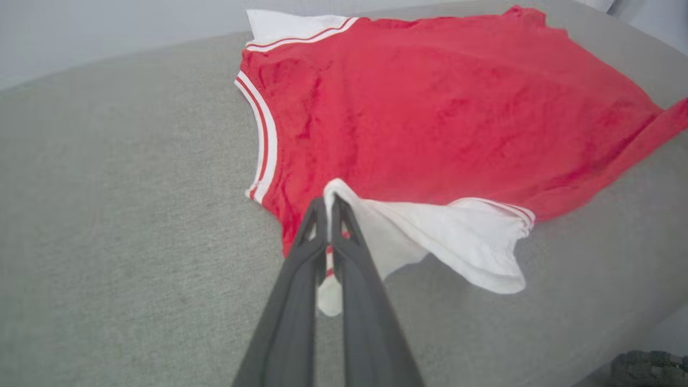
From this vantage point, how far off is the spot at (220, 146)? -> 22.9 cm.
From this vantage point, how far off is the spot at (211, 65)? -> 31.3 cm.
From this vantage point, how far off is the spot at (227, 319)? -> 16.0 cm.
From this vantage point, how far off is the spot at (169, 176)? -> 21.2 cm.
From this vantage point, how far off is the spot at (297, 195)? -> 19.9 cm.
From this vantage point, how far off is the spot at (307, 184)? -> 20.4 cm.
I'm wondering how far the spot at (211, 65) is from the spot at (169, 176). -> 17.2 cm.
